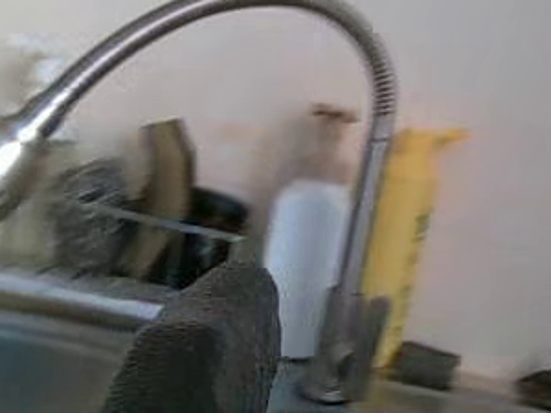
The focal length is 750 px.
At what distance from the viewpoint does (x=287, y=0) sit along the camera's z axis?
44.1 centimetres

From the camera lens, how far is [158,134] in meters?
0.544

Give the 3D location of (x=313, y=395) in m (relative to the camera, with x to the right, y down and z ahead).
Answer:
(0.026, 0.126, 0.492)

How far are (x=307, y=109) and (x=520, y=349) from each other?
27.5cm

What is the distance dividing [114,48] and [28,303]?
0.754 ft

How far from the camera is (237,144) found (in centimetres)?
60.8

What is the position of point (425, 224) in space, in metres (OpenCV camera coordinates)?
(0.119, 0.014, 0.578)

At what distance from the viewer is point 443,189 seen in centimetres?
60.6

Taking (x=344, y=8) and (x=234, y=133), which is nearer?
(x=344, y=8)

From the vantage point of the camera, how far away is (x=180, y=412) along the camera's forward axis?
0.205ft

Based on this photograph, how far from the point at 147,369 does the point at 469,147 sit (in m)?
0.567

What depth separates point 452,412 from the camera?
1.684ft

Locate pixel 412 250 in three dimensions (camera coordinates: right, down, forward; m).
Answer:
(0.107, 0.034, 0.571)

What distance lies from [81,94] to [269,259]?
0.213 meters

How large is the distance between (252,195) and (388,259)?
0.124 m

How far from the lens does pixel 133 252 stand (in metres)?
0.549

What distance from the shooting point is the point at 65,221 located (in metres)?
0.548

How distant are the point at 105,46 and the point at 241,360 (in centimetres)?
33.8

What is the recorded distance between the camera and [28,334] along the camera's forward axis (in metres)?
0.520
